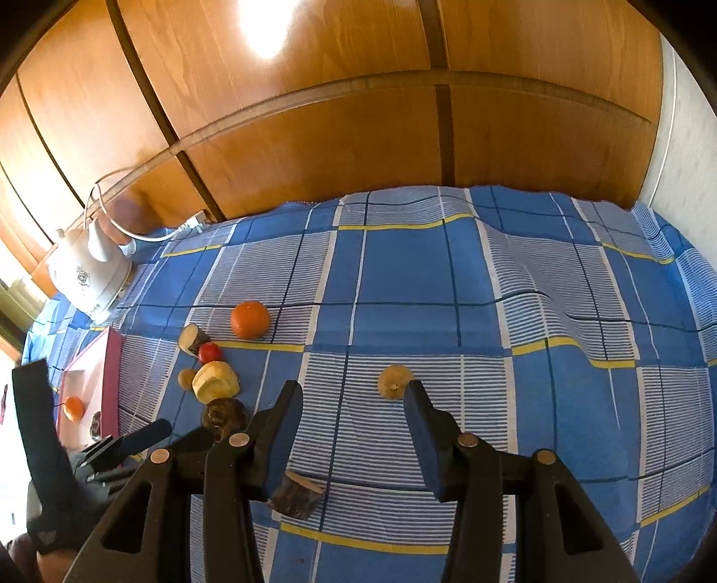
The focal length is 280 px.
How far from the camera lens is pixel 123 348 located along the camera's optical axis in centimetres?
29.4

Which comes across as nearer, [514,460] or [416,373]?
[514,460]

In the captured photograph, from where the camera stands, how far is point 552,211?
26.9 cm

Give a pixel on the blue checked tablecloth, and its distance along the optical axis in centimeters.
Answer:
[448,277], 24.9 centimeters

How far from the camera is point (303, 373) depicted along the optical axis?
22.8 cm

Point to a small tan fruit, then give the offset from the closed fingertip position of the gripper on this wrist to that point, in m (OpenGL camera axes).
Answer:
(395, 381), offset (0.028, -0.012, -0.059)

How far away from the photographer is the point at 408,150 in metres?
0.307

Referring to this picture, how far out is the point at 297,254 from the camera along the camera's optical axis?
12.27 inches

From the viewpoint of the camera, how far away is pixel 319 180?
1.182ft

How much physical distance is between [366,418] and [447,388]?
0.065 metres

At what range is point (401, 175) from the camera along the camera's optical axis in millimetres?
340

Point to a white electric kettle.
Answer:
(90, 277)

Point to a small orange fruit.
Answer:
(74, 407)

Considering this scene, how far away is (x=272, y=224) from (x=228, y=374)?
22.2 cm

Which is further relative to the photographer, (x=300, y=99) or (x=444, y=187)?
(x=444, y=187)

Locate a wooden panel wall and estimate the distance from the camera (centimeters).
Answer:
[359,111], 26.9 centimeters

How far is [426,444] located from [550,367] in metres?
0.148

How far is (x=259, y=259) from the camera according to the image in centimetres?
32.4

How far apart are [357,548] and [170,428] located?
7.65 inches

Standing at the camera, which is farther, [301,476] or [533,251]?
[533,251]

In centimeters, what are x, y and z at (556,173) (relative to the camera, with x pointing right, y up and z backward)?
(29.3, 20.2, -27.8)

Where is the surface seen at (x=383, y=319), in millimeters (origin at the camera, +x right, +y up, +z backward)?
(27, -5, -240)
